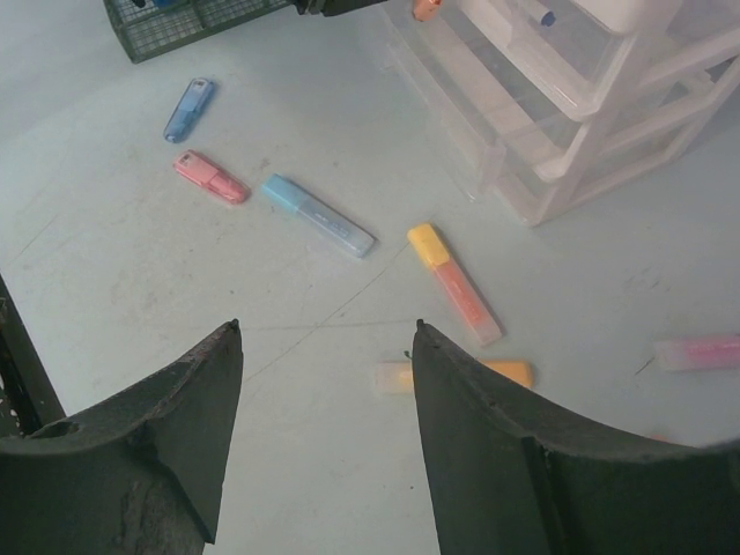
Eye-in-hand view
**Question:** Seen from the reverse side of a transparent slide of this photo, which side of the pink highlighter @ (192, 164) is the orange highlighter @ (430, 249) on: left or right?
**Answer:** Left

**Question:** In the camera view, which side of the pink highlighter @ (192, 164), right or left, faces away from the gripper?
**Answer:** Left

